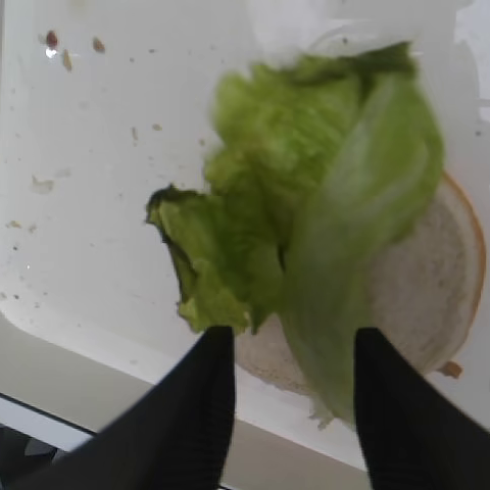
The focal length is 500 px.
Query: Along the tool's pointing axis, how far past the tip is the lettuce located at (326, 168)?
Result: Roughly 2.5 centimetres.
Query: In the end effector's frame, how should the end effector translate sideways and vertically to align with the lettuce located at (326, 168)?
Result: 0.8 centimetres right / 4.2 centimetres up.
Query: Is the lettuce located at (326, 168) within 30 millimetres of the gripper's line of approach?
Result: no
